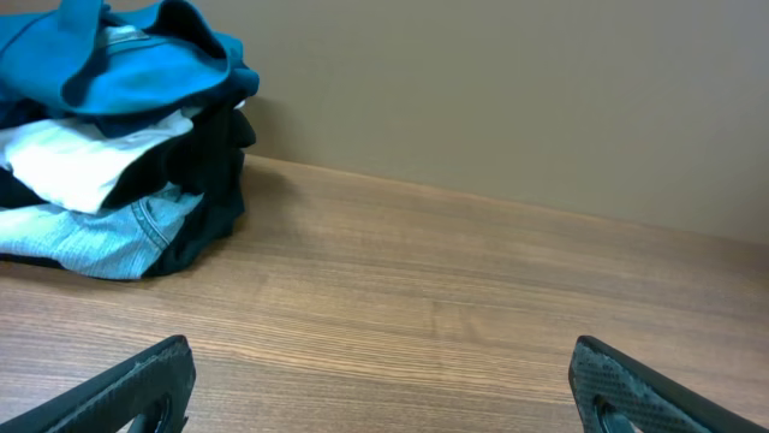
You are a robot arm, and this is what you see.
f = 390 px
right of the claw: the garment at pixel (60,156)? Answer: No
How much more must the gripper move forward for its fingers to be level with the garment at pixel (60,156)? No need to be exact. Answer in a sentence. Answer: Along where the gripper points, the separation between its tips and the garment at pixel (60,156) is 233 millimeters.
